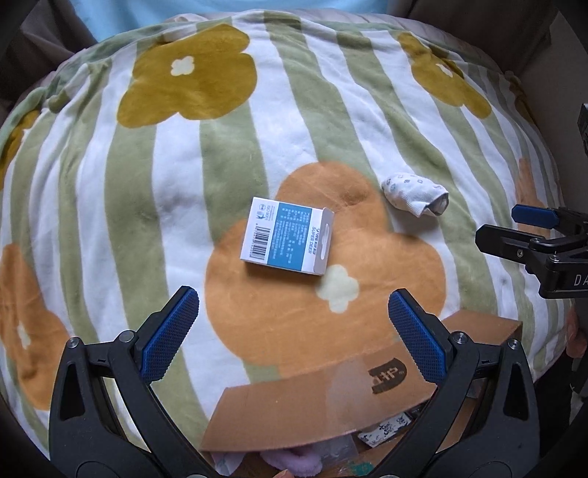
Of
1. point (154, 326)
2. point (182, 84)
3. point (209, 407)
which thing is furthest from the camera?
point (182, 84)

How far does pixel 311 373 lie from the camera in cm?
20.9

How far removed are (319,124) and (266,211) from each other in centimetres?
15.6

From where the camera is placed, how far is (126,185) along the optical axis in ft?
0.767

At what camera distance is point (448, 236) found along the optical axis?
0.256 meters

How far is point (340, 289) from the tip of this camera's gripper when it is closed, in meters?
0.122

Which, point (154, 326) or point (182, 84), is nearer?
point (154, 326)

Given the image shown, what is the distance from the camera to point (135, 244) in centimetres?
22.7

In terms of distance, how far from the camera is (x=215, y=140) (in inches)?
10.24

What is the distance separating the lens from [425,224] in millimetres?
256

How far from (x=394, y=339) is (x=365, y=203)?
6.56 inches

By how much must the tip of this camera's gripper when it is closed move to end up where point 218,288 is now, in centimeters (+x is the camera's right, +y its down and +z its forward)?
(-7.8, 2.3, 10.0)

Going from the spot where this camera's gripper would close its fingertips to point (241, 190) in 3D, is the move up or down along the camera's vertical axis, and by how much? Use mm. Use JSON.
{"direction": "up", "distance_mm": 85}

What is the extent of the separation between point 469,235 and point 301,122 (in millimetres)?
296

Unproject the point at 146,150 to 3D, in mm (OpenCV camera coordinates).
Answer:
(-195, -114, 244)

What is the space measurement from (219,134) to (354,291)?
25.3 cm

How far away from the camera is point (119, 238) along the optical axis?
224mm

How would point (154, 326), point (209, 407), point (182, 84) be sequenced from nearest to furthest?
point (154, 326), point (209, 407), point (182, 84)

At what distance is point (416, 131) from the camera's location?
299 mm

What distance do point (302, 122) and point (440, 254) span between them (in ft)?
0.836

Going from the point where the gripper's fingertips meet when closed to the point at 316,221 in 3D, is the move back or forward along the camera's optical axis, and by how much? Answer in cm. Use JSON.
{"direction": "forward", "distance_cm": 9.1}

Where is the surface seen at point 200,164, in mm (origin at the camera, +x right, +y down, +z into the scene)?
(-111, -85, 252)

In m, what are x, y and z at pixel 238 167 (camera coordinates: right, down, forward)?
(-0.063, -0.079, 0.257)

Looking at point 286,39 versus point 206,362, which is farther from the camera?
point 286,39

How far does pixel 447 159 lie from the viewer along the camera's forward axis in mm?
289

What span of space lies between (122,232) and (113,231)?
0.016 metres
